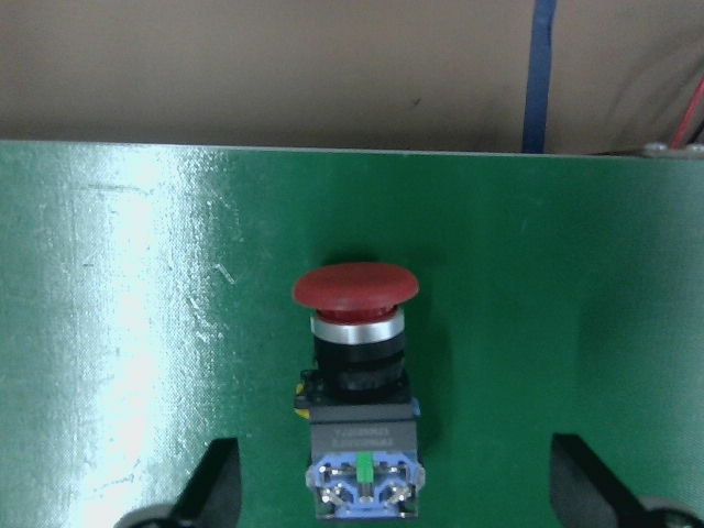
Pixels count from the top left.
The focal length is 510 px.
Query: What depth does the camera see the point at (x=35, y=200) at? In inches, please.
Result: 7.0 in
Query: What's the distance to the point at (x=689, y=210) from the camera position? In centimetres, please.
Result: 17.5 cm
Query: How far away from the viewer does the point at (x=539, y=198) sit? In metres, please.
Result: 0.175 m
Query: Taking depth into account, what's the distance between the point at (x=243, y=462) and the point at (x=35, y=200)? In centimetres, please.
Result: 12.0 cm
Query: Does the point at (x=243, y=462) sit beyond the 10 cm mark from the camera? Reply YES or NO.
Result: YES
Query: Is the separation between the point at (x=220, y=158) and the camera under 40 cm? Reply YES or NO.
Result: YES
